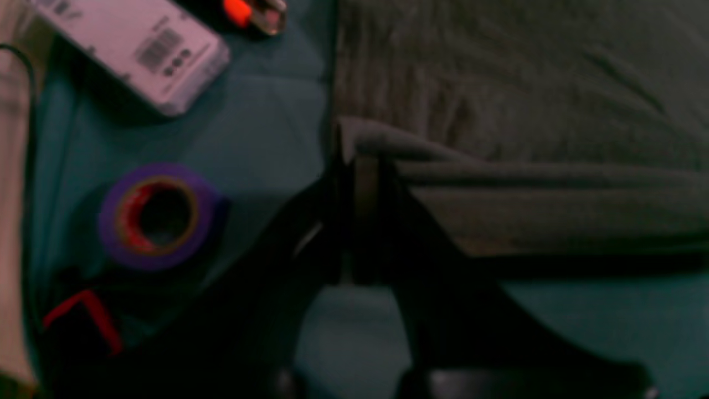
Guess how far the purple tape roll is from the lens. That's 15.5 centimeters.
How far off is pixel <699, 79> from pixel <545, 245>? They're about 13.6 centimeters apart.
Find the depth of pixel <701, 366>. Estimated at 16.0 centimeters.
